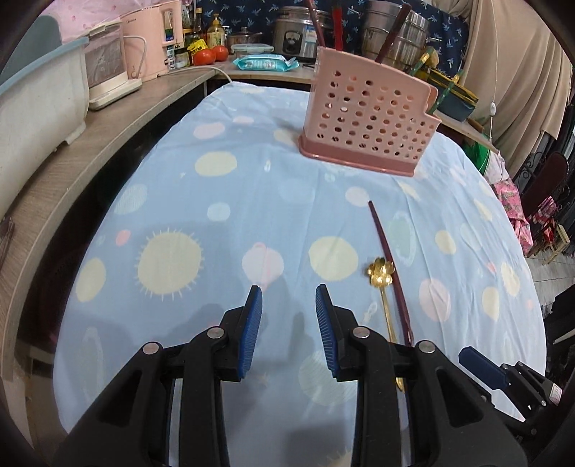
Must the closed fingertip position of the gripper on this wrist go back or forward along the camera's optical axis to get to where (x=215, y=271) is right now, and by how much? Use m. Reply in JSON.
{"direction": "forward", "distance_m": 0.042}

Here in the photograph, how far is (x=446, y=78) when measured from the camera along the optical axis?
493 millimetres

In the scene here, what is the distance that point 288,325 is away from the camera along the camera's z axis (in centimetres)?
15.4

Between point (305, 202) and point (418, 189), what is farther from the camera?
point (418, 189)

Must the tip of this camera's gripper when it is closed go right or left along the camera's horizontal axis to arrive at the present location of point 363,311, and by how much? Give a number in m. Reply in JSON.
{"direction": "right", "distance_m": 0.062}

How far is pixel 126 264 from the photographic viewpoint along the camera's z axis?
0.161m

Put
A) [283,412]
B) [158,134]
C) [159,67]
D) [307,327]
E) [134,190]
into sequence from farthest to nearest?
[159,67], [158,134], [134,190], [307,327], [283,412]

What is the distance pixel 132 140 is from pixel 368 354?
375 millimetres

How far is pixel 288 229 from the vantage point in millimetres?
207

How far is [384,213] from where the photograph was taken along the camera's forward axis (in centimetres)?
23.6

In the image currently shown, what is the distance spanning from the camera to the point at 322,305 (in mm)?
100

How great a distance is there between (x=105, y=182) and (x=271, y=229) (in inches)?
9.50

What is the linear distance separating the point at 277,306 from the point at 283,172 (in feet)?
0.514

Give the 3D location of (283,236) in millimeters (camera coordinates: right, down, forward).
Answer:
(-4, 3, 202)

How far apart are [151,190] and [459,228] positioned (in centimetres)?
39.9

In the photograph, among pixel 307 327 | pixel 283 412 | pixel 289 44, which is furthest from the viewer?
pixel 289 44

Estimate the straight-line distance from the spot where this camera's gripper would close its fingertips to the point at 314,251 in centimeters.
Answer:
7.2

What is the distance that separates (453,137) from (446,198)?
646 mm

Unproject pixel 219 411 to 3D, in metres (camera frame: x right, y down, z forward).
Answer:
(-0.019, 0.049, 0.044)

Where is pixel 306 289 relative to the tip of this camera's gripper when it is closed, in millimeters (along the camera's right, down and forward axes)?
(14, 11, 43)

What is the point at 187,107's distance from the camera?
0.397 metres

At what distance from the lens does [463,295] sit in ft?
0.593

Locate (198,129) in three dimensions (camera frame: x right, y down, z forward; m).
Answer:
(-0.137, -0.159, 0.294)

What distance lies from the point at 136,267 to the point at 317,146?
0.814ft

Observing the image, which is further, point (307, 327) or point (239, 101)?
point (239, 101)

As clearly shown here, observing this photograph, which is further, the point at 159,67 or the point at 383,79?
the point at 159,67

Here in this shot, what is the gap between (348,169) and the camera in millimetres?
272
